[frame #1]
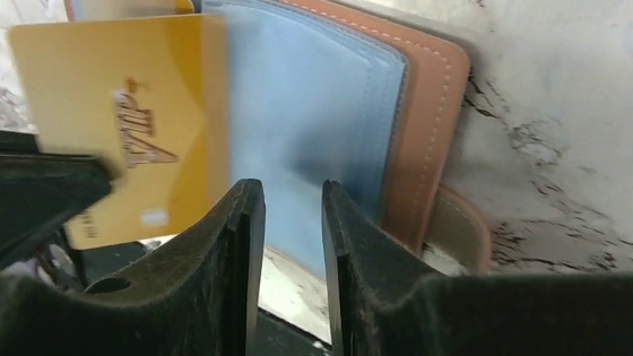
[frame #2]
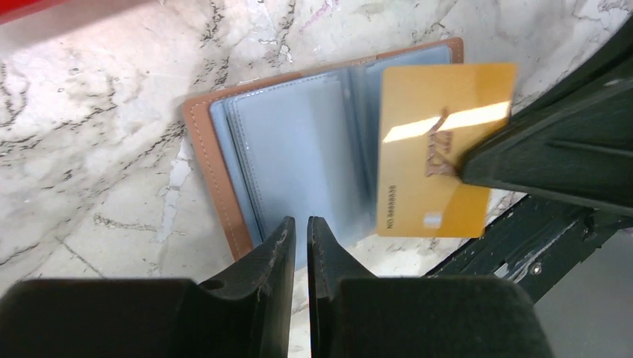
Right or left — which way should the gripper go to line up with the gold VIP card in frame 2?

right

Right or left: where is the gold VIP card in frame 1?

left

